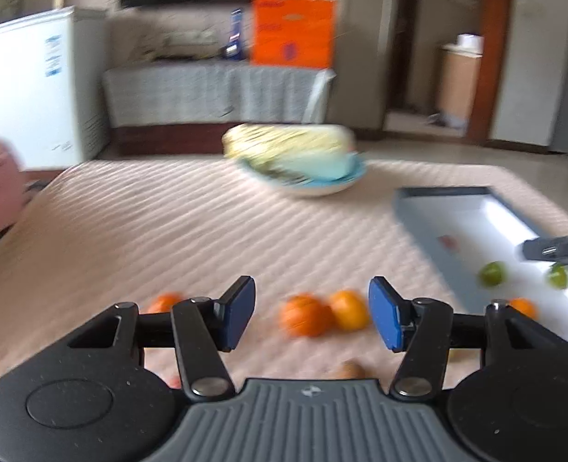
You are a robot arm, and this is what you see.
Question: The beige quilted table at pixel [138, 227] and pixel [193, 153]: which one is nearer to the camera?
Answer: It's the beige quilted table at pixel [138, 227].

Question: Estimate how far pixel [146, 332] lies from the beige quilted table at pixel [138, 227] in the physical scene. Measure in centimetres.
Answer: My estimate is 34.9 centimetres.

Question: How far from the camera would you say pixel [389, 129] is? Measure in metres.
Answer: It's 2.521 metres away.

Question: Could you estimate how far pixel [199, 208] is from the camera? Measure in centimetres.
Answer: Roughly 45.9 centimetres from the viewpoint.

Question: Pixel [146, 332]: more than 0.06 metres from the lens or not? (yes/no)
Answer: Yes

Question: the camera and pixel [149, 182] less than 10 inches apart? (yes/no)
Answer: No

